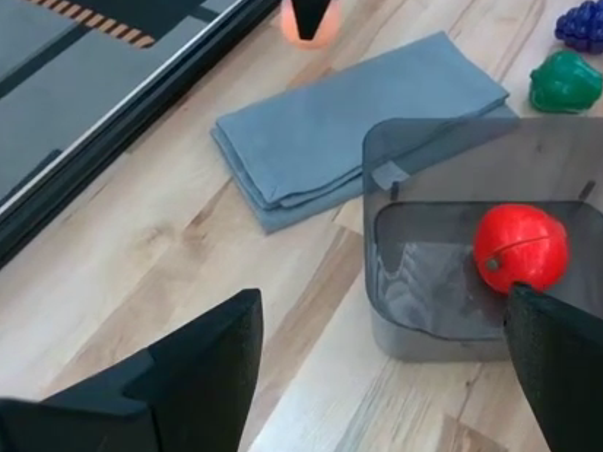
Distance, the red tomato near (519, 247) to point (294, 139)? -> 7.6 inches.
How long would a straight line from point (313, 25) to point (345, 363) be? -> 10.0 inches.
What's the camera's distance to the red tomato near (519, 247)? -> 10.9 inches.
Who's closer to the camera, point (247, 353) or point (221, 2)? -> Point (247, 353).
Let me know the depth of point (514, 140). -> 12.1 inches.
